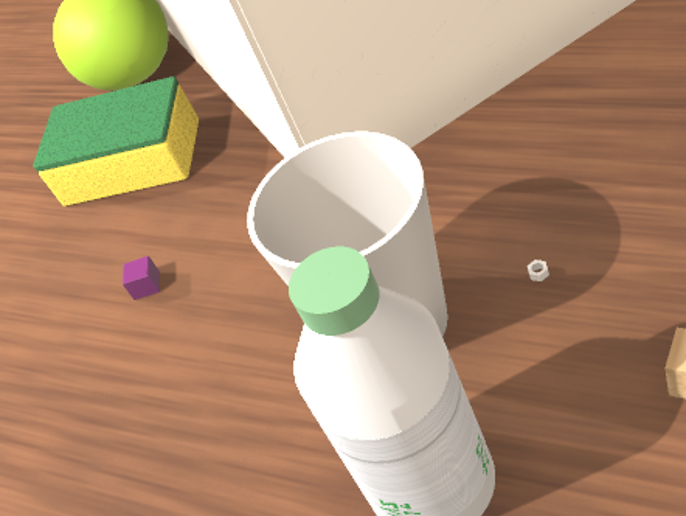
Next, the distance between point [373, 412] and the cup at [353, 212]. Use a full sentence.
Answer:
The distance from point [373, 412] to the cup at [353, 212] is 164 millimeters.
Check whether the distance from the camera to the cup at [353, 212] is below 330 millimeters. Reply YES or NO.
Answer:
NO
What's the distance from my viewpoint to the sponge at [118, 142]? Use a full sentence.
Answer:
By my estimate, the sponge at [118, 142] is 633 millimeters from the camera.
Which would the camera see as farther away: point [422, 278] or point [300, 283]? Use a full sentence.
Answer:
From the camera's viewpoint, the farther of point [422, 278] and point [300, 283] is point [422, 278].
Point [353, 154] and point [373, 412]: which of them is farther from the lens? Use a full sentence.
Answer:
Given point [353, 154] and point [373, 412], the farther one from the lens is point [353, 154].
Determine the distance from point [598, 459] to the sponge at [118, 142]. Tell me briefly.
Answer:
Point [598, 459] and the sponge at [118, 142] are 361 millimeters apart.
